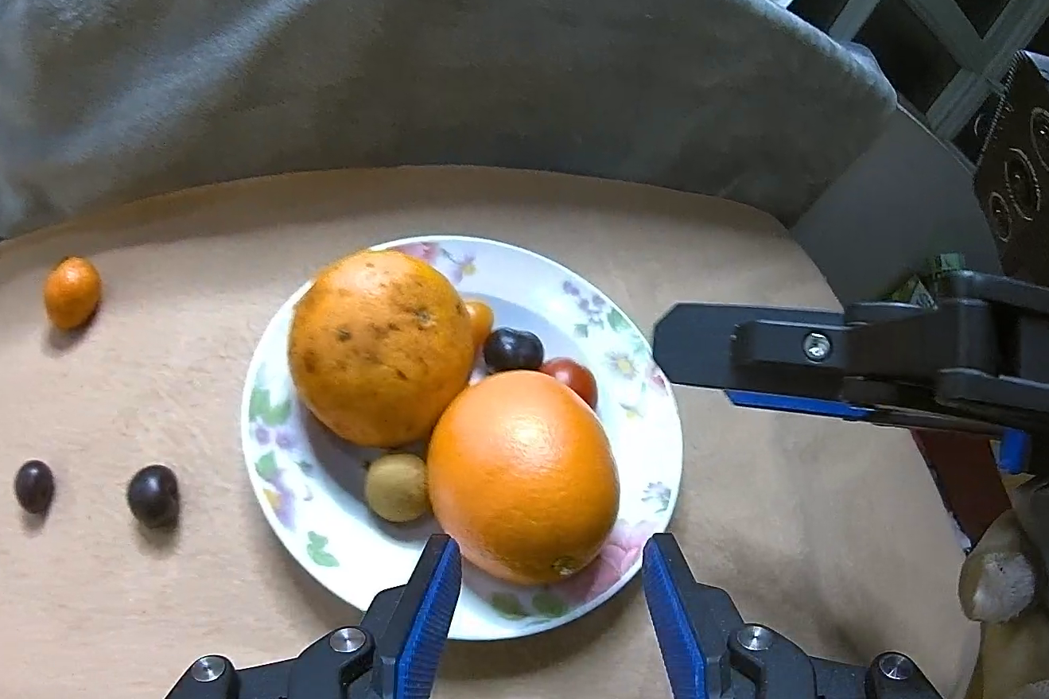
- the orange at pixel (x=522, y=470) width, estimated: 2 inches
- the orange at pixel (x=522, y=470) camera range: 6 inches
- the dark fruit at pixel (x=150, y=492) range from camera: 5 inches
